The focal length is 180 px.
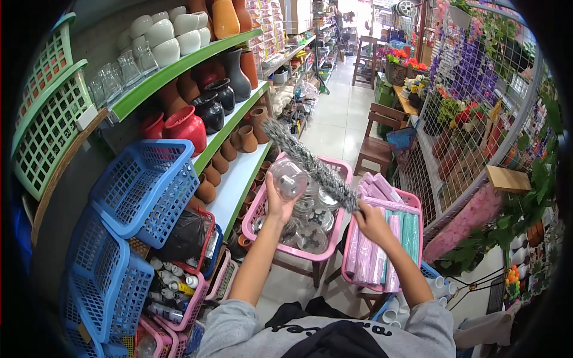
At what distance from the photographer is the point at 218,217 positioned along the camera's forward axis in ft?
2.934

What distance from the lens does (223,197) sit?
0.982 meters

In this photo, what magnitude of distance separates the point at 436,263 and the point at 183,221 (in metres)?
1.351

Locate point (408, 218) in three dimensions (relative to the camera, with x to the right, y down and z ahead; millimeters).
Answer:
(483, 167, 625)

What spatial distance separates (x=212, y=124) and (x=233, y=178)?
476 millimetres

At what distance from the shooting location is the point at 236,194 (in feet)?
3.258

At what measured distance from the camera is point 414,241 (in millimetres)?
570

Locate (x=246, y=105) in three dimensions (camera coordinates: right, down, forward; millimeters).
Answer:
(-221, -363, 858)

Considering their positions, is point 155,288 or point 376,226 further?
point 155,288

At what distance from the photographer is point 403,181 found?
138.8 cm

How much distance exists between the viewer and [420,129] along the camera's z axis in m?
1.108

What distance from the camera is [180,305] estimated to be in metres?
0.499

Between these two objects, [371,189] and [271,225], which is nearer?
[271,225]

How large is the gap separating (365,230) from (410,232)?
0.377m

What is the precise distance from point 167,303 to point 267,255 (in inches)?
24.59

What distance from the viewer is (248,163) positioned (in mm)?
1163

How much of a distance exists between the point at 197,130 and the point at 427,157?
51.90 inches

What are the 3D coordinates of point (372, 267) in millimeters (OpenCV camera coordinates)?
(272, 302, 514)

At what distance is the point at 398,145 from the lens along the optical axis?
125.1cm

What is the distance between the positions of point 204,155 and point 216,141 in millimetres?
85
